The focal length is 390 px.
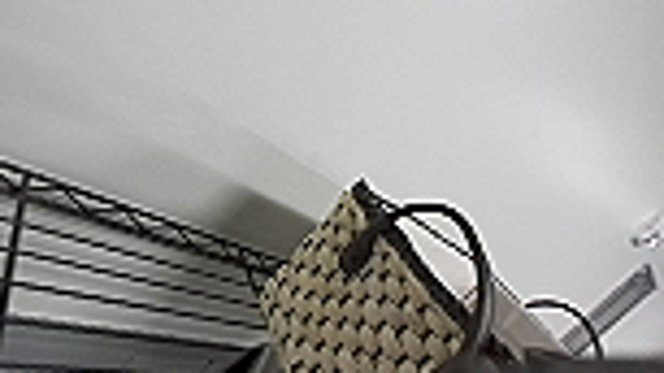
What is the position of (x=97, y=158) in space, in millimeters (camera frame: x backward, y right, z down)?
(-409, -249, -30)

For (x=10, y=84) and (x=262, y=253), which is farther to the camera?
(x=262, y=253)

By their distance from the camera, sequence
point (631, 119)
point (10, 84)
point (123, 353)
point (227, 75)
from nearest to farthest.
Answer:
point (10, 84) < point (227, 75) < point (123, 353) < point (631, 119)

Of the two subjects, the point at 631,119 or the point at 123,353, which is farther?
the point at 631,119

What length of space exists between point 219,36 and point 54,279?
1.165ft

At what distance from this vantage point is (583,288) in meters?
1.393

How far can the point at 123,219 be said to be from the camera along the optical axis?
465 mm

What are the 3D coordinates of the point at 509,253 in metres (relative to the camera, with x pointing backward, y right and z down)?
(-0.989, 0.450, 0.171)

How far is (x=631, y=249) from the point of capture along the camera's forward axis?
1.385 meters

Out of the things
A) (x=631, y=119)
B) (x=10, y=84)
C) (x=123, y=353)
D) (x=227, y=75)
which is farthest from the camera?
(x=631, y=119)

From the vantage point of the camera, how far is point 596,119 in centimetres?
80.8

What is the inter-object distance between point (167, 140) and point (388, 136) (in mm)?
311

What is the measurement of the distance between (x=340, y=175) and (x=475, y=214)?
0.366 m

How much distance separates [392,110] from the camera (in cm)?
56.4

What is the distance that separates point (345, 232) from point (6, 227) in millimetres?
360

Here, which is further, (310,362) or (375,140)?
(375,140)

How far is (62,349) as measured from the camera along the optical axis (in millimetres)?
476

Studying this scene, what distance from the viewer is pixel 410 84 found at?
554 mm

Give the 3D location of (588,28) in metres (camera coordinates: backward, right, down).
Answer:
(-0.648, 0.421, -0.261)

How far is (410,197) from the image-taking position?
684mm

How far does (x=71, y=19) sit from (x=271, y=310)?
323mm

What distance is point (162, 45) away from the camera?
15.00 inches

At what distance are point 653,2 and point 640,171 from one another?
1.720ft
